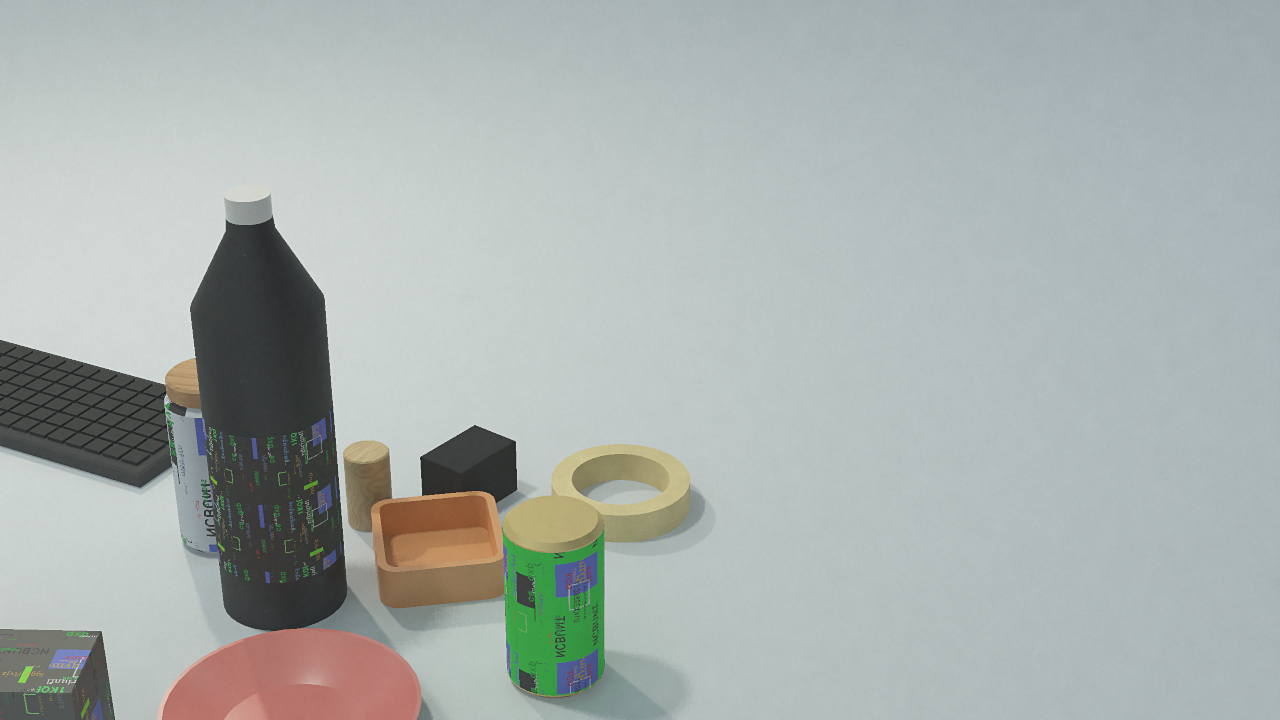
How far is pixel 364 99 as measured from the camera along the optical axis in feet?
7.549

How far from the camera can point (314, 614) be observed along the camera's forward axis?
1.325 m

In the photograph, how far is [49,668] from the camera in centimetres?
115.5

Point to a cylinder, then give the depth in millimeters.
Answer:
(366, 480), 1413 millimeters

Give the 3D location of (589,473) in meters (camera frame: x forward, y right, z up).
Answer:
(1.491, -0.040, -0.090)

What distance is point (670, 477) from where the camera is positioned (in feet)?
4.798

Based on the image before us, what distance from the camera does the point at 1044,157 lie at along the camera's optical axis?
7.027ft

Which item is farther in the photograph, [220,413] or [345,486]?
[345,486]

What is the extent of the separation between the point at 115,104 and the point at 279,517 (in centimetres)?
115.0

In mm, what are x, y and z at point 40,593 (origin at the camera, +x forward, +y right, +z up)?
(1359, -431, -168)

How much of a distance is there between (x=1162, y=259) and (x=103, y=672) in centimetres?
114.8

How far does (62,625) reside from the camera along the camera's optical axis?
1.325 metres

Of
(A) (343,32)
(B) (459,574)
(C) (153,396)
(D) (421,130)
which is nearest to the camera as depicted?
(B) (459,574)

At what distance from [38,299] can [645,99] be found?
32.09 inches

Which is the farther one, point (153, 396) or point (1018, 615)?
point (153, 396)

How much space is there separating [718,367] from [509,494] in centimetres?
27.9

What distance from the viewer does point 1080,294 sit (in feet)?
5.967

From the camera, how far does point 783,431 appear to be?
62.08 inches

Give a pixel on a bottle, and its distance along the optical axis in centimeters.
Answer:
(268,424), 124.6 centimeters
